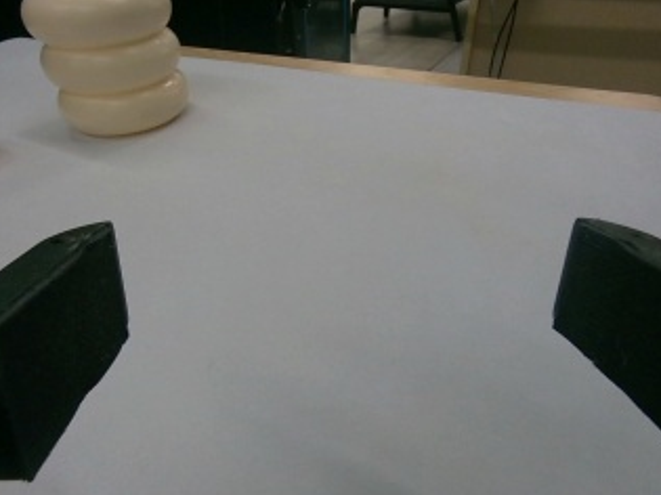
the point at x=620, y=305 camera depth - 8.2 centimetres.
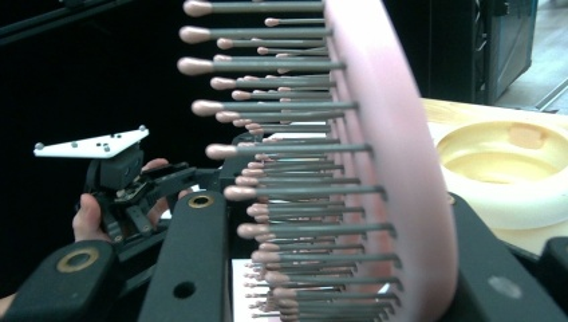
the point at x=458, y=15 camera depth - 125.6 centimetres.
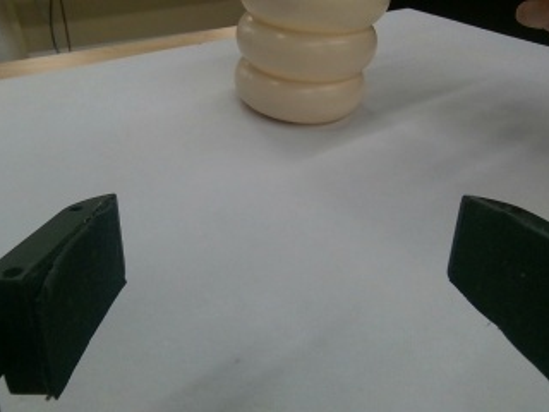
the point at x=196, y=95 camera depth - 30.9 centimetres.
